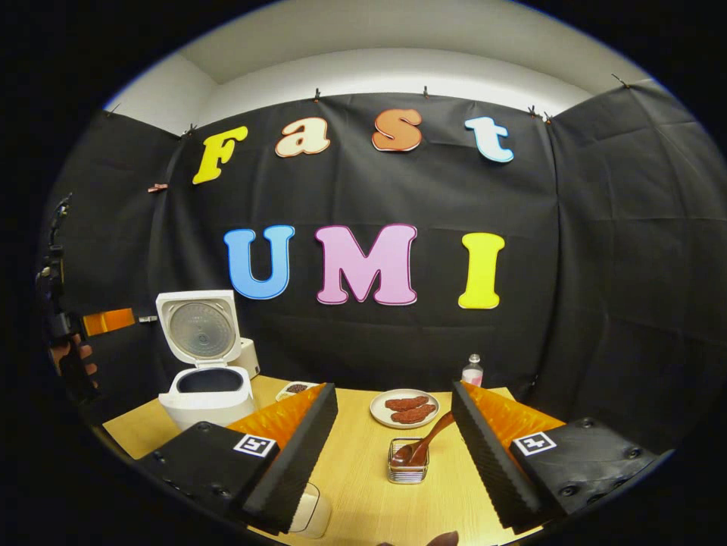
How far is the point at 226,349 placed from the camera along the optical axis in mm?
583

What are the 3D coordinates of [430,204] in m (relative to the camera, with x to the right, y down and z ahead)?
(0.228, -0.273, 0.791)

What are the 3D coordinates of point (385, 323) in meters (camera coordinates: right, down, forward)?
(0.075, 0.198, 0.823)

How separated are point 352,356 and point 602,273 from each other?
38.30 inches

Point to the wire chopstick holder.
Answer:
(408,472)

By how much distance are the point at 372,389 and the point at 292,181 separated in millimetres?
951

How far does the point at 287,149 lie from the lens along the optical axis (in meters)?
0.83

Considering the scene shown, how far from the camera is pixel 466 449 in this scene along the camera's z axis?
368 millimetres

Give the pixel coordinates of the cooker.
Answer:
(207, 398)

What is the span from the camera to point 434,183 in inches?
31.01

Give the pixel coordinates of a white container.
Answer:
(310, 512)

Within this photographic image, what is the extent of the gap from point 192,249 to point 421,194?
92.2cm

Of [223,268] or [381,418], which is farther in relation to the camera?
[223,268]

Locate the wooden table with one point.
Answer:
(363,500)

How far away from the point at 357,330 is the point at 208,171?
995mm

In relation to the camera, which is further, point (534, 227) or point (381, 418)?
point (534, 227)

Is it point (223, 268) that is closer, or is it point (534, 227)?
point (534, 227)

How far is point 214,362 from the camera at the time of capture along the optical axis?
56.5 centimetres

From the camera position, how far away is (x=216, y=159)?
0.81 meters

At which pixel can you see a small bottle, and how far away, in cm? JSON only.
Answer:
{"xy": [471, 371], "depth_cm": 55.6}

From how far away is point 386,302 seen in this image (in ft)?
2.70

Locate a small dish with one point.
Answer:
(294,389)

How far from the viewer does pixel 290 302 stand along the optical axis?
87.0 centimetres
